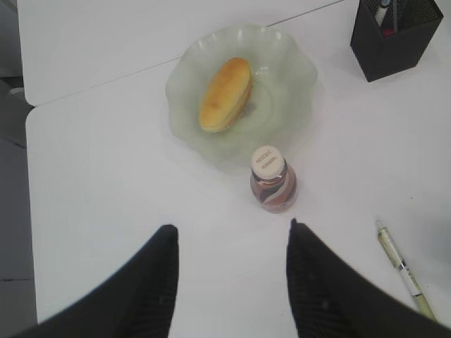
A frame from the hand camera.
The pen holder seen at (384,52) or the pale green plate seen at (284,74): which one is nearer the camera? It looks like the pen holder is nearer.
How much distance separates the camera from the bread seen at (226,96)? 48.2 centimeters.
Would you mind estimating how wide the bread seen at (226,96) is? Looks like 5.9 centimeters.
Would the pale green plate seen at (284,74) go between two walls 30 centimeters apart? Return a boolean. True
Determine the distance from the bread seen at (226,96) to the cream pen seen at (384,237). Around 27.5 centimeters.
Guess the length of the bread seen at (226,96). Somewhere around 11.7 centimeters.
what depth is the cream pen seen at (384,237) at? 44.0 centimeters.
